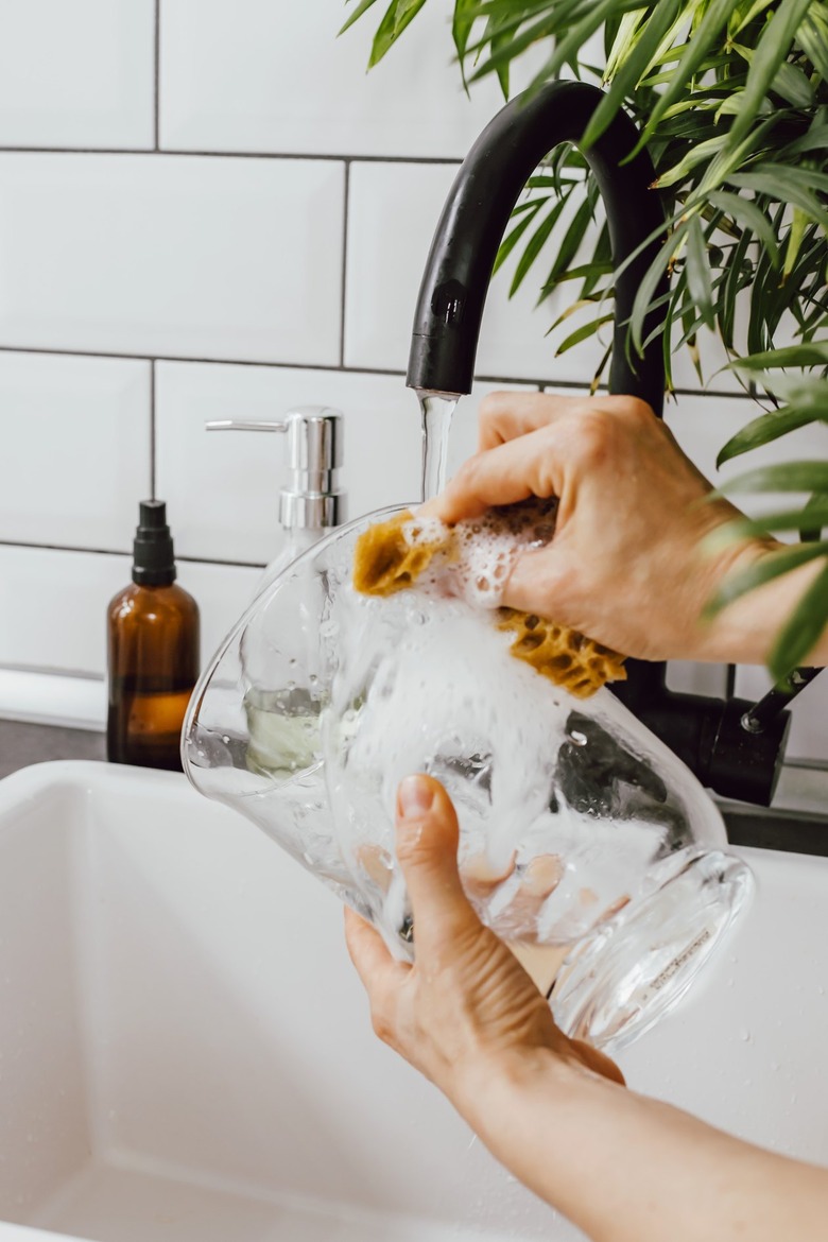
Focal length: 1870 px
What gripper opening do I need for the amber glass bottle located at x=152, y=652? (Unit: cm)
4.7 centimetres
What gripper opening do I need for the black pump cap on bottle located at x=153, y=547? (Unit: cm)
2.0 centimetres
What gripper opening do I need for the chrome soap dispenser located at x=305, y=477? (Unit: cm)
7.2 centimetres
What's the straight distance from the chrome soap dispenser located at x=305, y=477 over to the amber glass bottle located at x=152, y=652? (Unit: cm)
15.8 centimetres
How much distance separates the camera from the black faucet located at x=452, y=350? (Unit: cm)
71.5 centimetres
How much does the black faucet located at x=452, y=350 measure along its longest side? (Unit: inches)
11.4 inches
